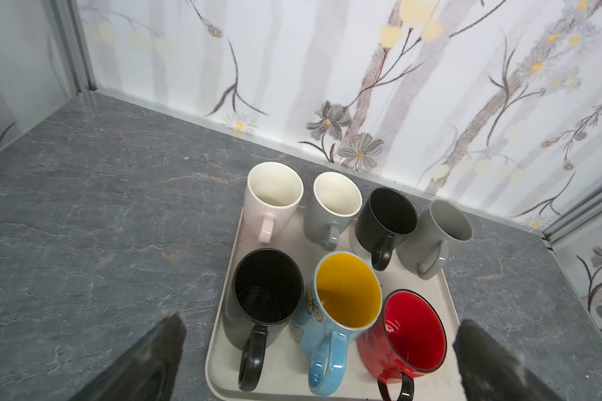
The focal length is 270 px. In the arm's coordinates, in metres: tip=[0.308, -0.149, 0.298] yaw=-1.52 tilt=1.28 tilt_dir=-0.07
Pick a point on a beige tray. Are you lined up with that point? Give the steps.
Beige tray: at (223, 391)
Going straight down, the gripper lands: below the image
Offset right in the image ≈ -0.004 m
Offset up in the image ≈ 0.025 m
Image right, in the arm's axes = (cos(yaw), sin(yaw)) = (cos(-1.52), sin(-1.52)) = (0.051, -0.999)
Image up, in the arm's axes = (-sin(yaw), cos(yaw)) = (0.999, 0.051)
Move = offset right · image right + offset up · image up = -0.004 · (0.051, -0.999) + 0.025 · (0.999, 0.051) = (0.025, 0.005) m
Target = tip + move = (0.308, -0.149) + (0.025, 0.005) = (0.333, -0.144) m
Length of the move = √(0.025² + 0.005²) = 0.025 m
Lined up (within 0.02 m)? 0.025 ≥ 0.02, so no
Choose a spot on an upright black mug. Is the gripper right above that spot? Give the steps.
Upright black mug: at (267, 293)
Going straight down, the gripper lands: below the image
Offset right in the image ≈ 0.031 m
Offset up in the image ≈ 0.127 m
Image right, in the arm's axes = (cos(yaw), sin(yaw)) = (cos(-1.52), sin(-1.52)) = (0.051, -0.999)
Image up, in the arm's axes = (-sin(yaw), cos(yaw)) = (0.999, 0.051)
Move = offset right · image right + offset up · image up = 0.031 · (0.051, -0.999) + 0.127 · (0.999, 0.051) = (0.128, -0.024) m
Target = tip + move = (0.308, -0.149) + (0.128, -0.024) = (0.436, -0.173) m
Length of the move = √(0.128² + (-0.024)²) = 0.130 m
Lined up (within 0.02 m)? 0.130 ≥ 0.02, so no
